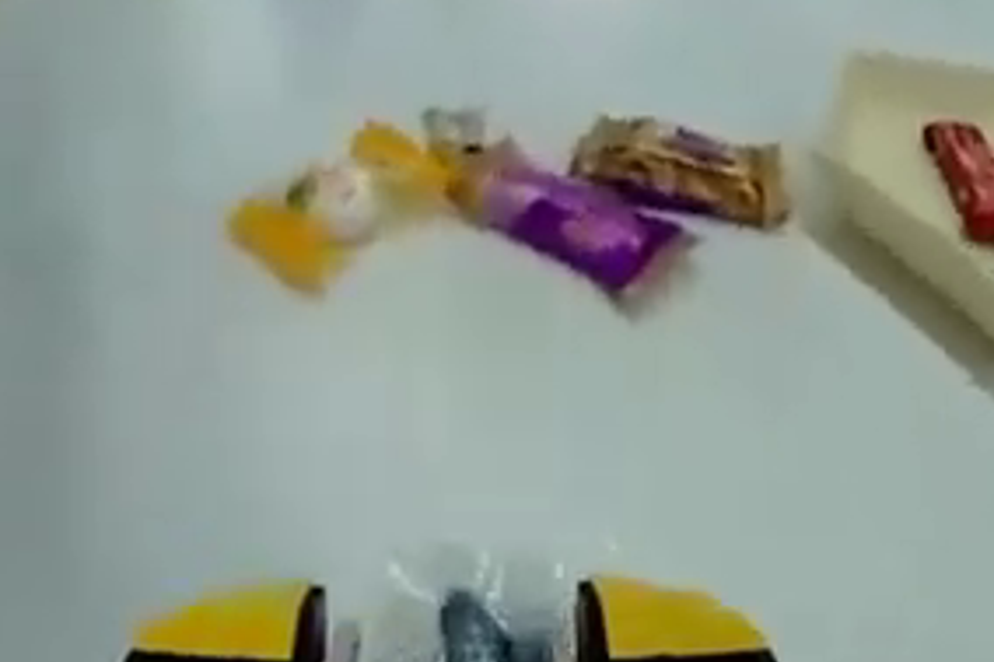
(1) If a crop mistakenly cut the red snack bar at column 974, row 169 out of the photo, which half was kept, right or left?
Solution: left
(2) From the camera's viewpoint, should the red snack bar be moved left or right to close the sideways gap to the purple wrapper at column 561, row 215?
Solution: left
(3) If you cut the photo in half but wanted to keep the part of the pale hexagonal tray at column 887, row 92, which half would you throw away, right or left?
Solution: left
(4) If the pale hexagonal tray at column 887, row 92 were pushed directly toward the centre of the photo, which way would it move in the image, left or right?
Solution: left
